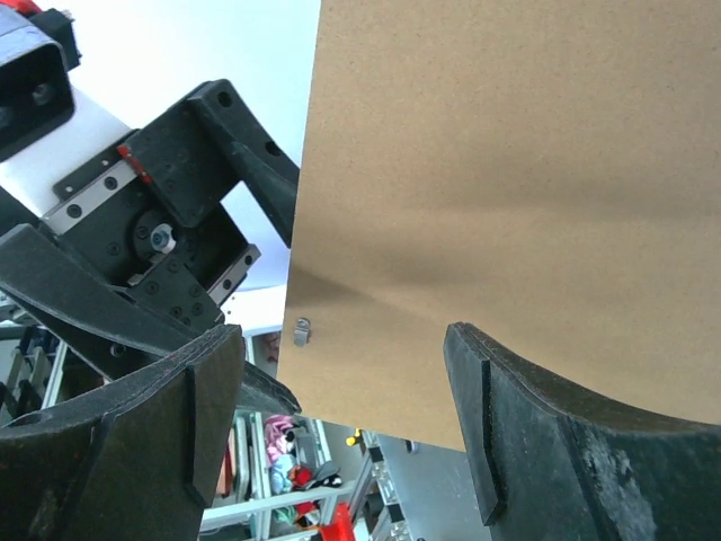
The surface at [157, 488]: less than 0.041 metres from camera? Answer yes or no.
no
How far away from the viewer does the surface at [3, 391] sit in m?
2.042 metres.
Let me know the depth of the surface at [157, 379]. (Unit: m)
It's roughly 0.093 metres from the lens.
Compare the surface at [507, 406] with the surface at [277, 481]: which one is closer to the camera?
It looks like the surface at [507, 406] is nearer.
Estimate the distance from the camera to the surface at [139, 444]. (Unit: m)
Depth: 0.076 metres.
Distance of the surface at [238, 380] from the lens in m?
About 0.135 metres.
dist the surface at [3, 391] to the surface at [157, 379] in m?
approx 2.600 metres
